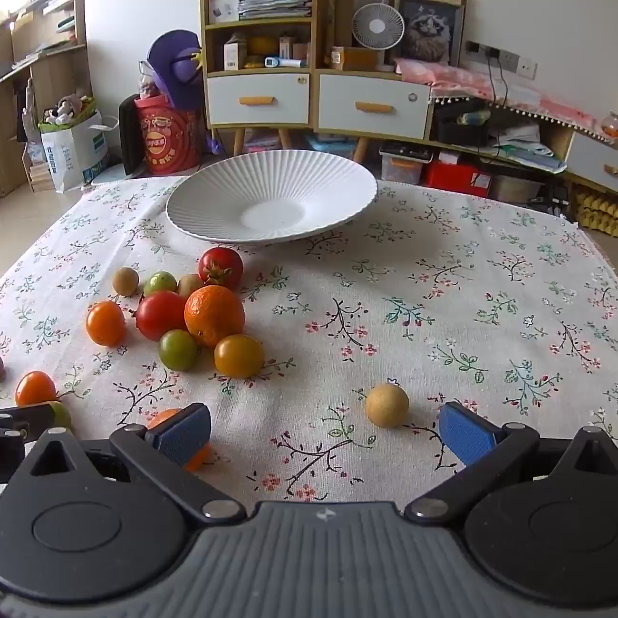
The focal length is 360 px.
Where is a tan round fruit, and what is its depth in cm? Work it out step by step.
Location: (387, 404)
Endpoints: (387, 383), (387, 428)
Apparent span = 428 − 383 = 45 px
Actual span ≈ 2.6 cm
Distance from the camera = focal length × actual span ÷ apparent span = 360 × 2.6 ÷ 45 = 20.8 cm
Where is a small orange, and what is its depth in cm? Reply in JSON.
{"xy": [35, 387], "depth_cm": 18.0}
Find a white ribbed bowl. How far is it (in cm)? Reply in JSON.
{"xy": [273, 196], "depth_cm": 37.9}
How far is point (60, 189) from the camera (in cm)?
123.0
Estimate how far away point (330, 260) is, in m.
0.313
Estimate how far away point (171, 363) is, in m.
0.216
